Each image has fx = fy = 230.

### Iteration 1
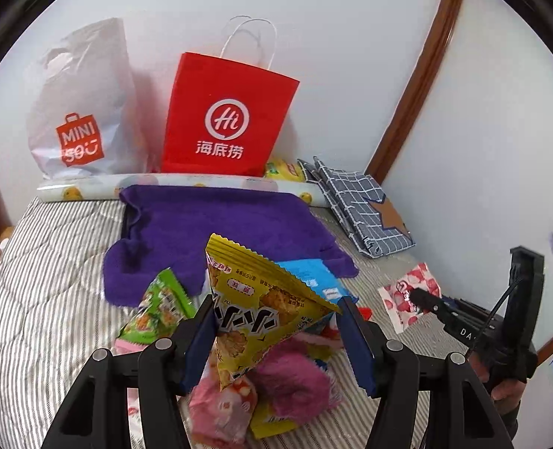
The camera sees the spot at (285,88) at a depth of 39.0 centimeters.
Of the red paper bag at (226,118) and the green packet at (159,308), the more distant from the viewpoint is the red paper bag.
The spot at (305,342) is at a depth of 19.1 centimeters.

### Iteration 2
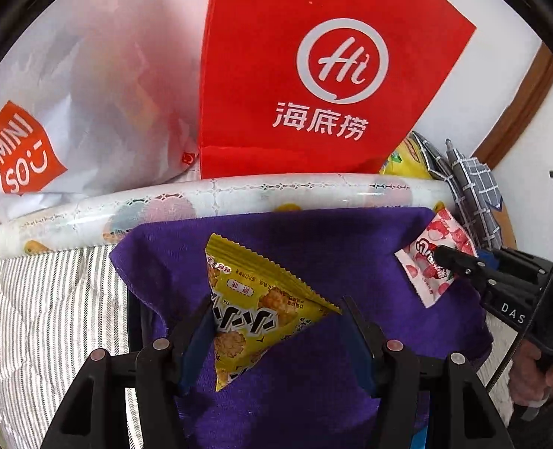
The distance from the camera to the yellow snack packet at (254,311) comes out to 9.6 centimeters.
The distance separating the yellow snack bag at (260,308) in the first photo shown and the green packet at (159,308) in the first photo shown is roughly 13.2 centimeters.
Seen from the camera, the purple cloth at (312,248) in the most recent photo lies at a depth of 20.8 centimeters.
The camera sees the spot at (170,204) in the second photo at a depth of 16.0 centimeters.
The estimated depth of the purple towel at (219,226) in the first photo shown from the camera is 37.4 centimeters.
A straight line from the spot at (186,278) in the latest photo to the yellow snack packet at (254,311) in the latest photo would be 9.3 centimeters long.
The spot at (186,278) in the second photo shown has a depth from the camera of 16.7 centimeters.
